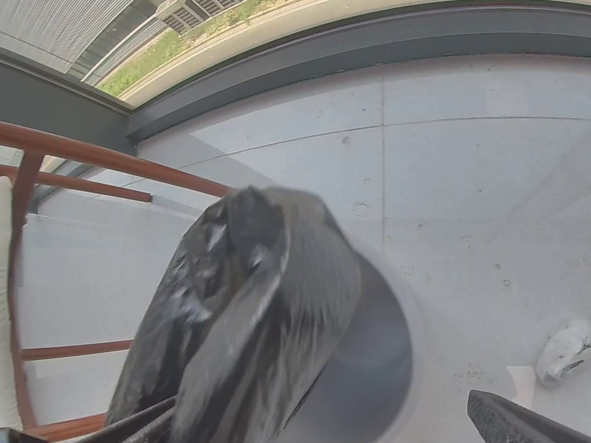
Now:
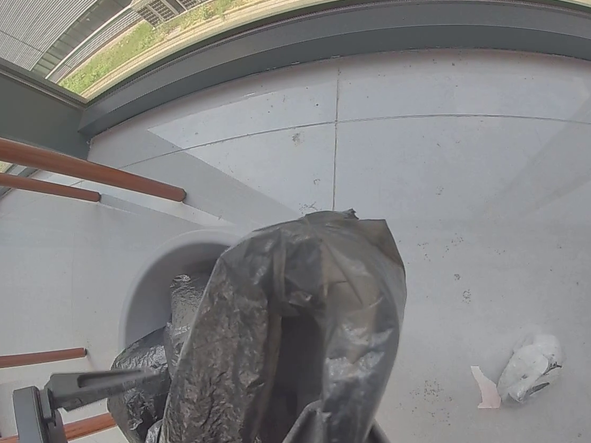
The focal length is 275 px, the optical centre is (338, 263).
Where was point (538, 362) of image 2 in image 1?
[573, 343]
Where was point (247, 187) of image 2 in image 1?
[300, 187]
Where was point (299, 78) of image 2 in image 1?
[344, 85]
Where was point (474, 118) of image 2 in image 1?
[509, 119]
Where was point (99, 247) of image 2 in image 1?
[151, 245]
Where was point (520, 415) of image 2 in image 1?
[556, 396]
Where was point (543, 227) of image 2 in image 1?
[575, 220]
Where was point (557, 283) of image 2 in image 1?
[589, 272]
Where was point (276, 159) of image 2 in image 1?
[327, 160]
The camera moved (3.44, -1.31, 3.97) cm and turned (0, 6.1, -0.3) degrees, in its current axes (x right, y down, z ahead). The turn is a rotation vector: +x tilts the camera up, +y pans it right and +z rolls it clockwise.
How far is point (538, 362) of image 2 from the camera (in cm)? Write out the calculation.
Match in image 1: (573, 343)
Lens distortion: too large to triangulate
Depth ~ 27.3 cm
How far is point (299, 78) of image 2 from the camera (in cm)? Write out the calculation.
Match in image 1: (344, 85)
Lens distortion: too large to triangulate
Depth ~ 44.6 cm
